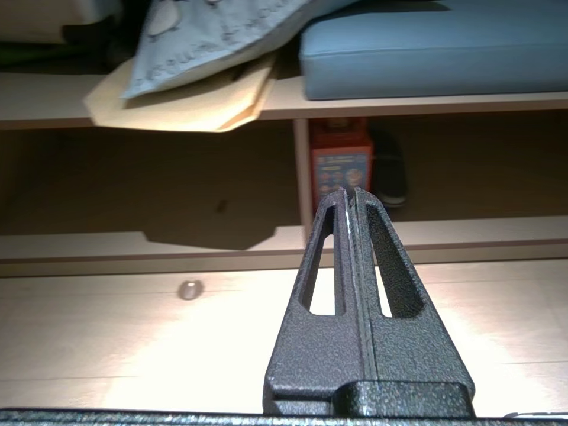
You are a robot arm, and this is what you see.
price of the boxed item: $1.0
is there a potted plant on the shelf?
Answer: no, there's no potted plant in view.
depth check: the spot at x=139, y=232 vs the spot at x=426, y=74, which is farther
Answer: The spot at x=139, y=232.
What's the camera depth reading for the spot at x=530, y=50 (cm)?
Answer: 57.5 centimeters.
whether the spot at x=75, y=19 is farther from the viewer than the spot at x=328, y=171
Answer: No.
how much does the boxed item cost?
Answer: the boxed item costs $1.0.
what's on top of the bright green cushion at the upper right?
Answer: that cushion is blue, not green
What's the depth of the spot at x=83, y=364 in this frame (cm)?
Answer: 81.2 centimeters.
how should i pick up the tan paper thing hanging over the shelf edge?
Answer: gently, so it doesn't crease
